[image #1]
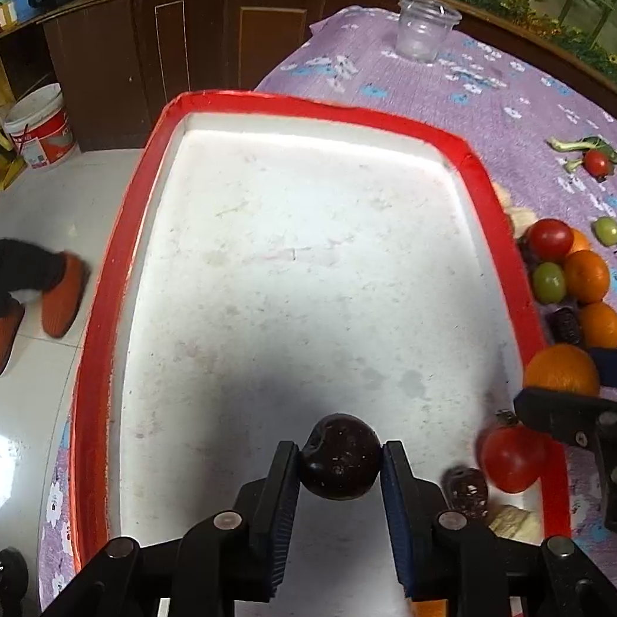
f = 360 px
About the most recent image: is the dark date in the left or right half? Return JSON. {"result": "right"}
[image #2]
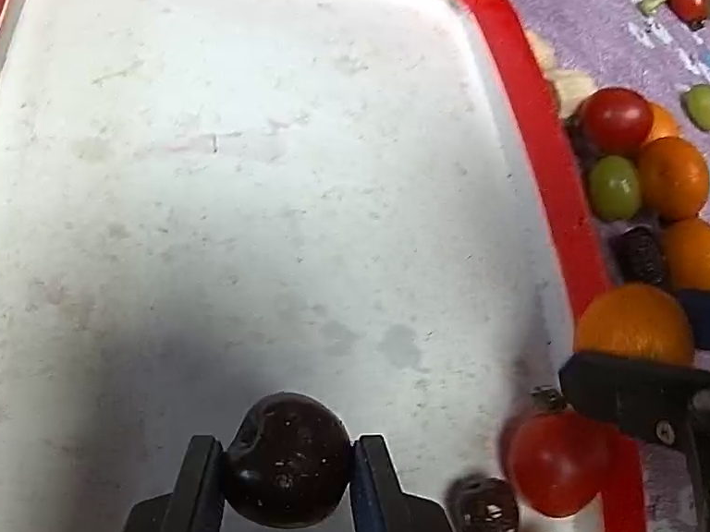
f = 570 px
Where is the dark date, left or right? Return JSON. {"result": "right"}
